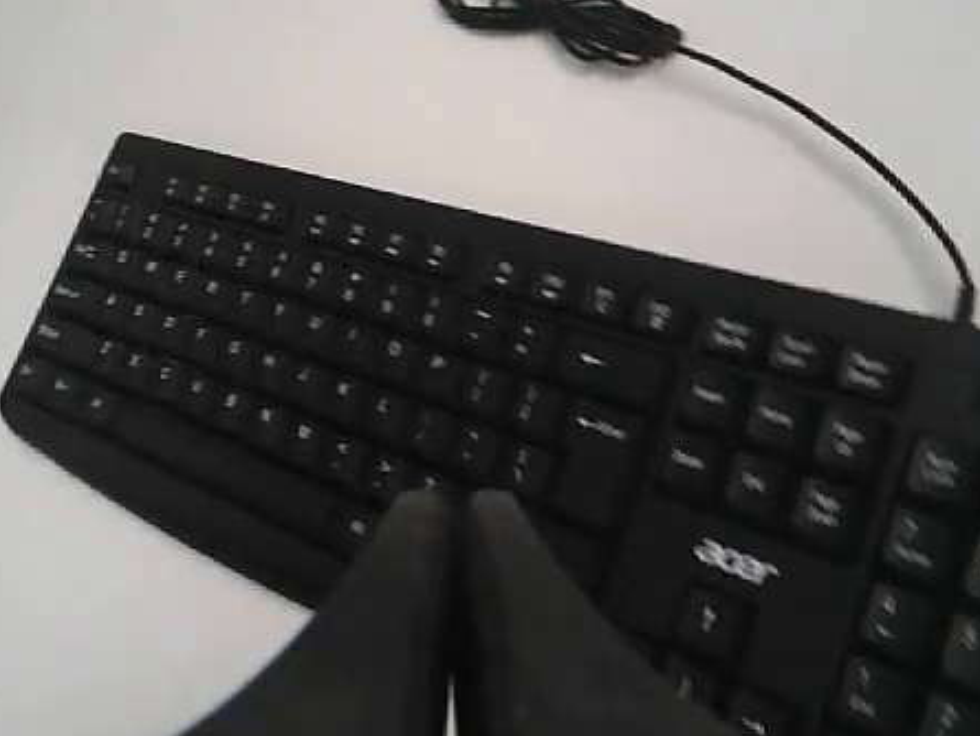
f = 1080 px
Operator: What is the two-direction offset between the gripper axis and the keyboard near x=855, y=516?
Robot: 106 mm to the right and 71 mm down
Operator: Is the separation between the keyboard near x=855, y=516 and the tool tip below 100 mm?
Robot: No
